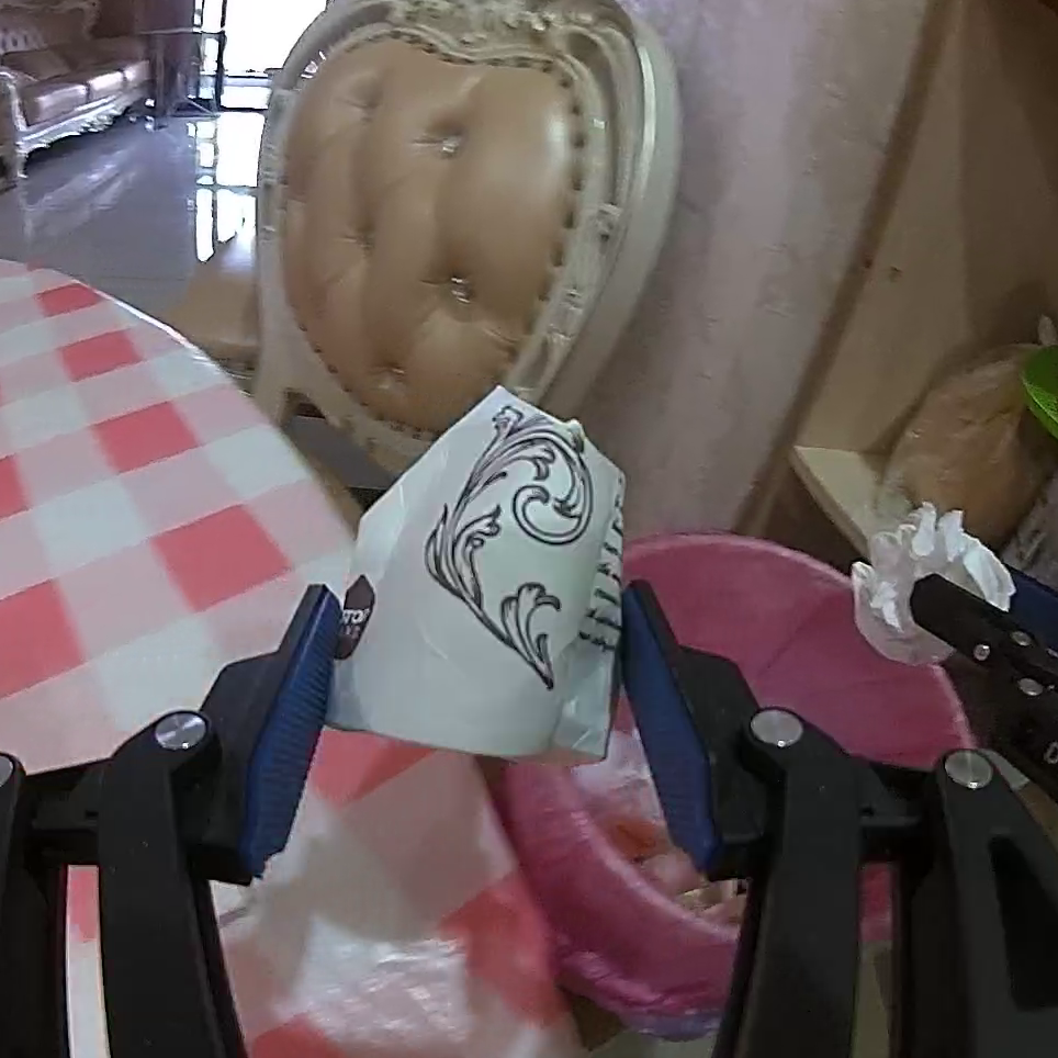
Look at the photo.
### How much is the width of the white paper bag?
about 4.8 cm

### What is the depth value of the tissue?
about 20.8 cm

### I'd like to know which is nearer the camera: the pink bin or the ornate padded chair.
the pink bin

